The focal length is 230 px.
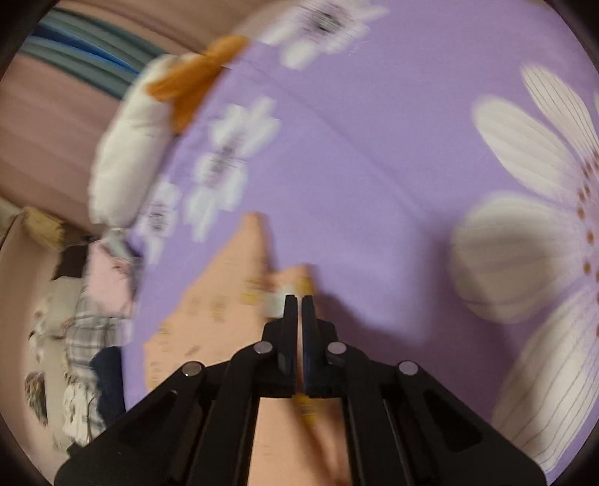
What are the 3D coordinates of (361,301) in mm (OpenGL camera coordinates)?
(33, -31, -117)

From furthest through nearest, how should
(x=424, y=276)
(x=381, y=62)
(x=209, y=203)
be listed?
(x=209, y=203) > (x=381, y=62) > (x=424, y=276)

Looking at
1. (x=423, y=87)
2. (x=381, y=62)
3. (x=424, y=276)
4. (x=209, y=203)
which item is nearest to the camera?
(x=424, y=276)

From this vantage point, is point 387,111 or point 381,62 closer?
point 387,111

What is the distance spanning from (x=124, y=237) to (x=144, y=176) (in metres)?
0.267

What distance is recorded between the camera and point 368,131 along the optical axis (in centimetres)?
15.2

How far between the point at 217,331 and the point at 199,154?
14.60 inches

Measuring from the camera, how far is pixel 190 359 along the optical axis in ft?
0.663

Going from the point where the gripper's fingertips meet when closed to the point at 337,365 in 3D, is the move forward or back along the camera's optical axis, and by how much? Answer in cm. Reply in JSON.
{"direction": "back", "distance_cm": 5.6}

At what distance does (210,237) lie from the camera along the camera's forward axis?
265 mm

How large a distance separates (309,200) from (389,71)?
14.8 centimetres

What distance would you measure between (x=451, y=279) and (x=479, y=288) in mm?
15

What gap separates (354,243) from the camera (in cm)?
13.3

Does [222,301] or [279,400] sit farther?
[222,301]

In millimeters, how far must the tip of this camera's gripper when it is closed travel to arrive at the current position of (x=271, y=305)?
29

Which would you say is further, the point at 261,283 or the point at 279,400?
the point at 261,283

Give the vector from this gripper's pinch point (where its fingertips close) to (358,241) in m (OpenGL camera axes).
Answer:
(0.034, 0.038, -0.002)

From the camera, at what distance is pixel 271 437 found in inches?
4.10

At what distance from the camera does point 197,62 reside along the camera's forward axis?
334 millimetres

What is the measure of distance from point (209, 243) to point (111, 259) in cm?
51.1

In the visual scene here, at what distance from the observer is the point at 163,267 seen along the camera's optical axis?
1.247 ft

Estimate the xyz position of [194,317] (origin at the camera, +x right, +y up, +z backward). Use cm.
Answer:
(-11.1, -7.8, -21.9)

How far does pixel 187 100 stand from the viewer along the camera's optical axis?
1.240 feet

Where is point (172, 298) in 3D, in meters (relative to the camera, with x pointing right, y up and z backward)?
(-0.192, -0.084, -0.304)

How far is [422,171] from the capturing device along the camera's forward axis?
115mm

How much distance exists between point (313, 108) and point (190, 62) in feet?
1.184

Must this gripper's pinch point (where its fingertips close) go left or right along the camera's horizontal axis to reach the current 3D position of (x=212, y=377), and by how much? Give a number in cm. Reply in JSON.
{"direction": "left", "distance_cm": 3.2}
